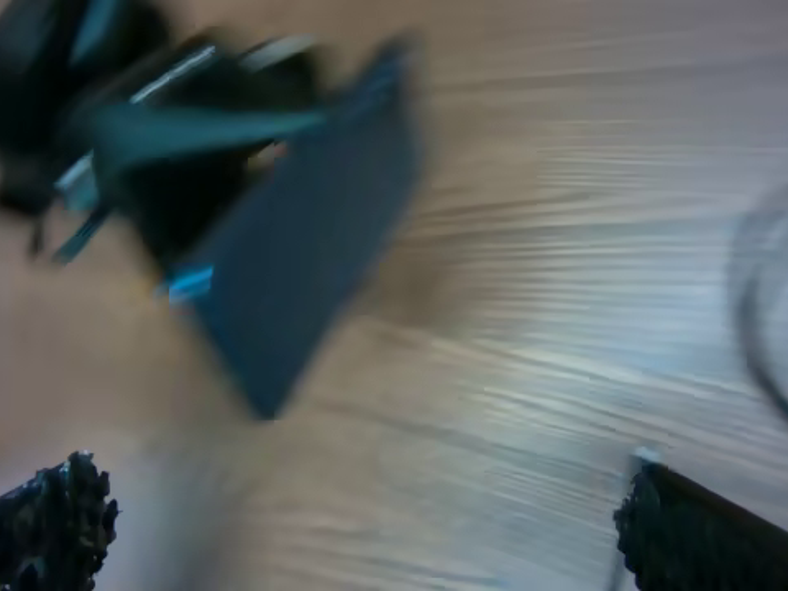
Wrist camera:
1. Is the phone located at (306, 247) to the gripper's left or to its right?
The phone located at (306, 247)? left.
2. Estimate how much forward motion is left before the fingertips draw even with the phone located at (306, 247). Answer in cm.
Around 10.3 cm forward.
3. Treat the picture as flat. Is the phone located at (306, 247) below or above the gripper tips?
The phone located at (306, 247) appears above the gripper tips in the picture.
